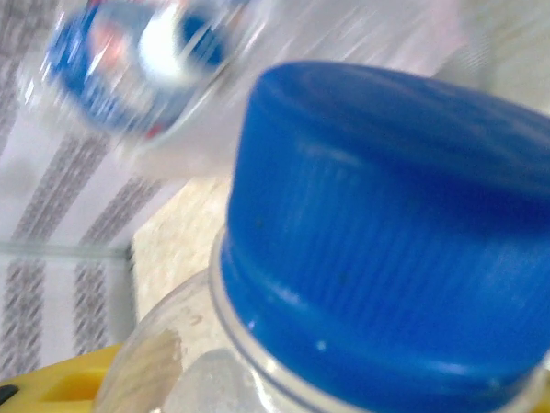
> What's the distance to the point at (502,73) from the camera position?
Around 33.9cm.
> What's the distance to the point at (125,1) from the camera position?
Around 15.9cm.
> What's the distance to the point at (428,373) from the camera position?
Around 7.1cm.
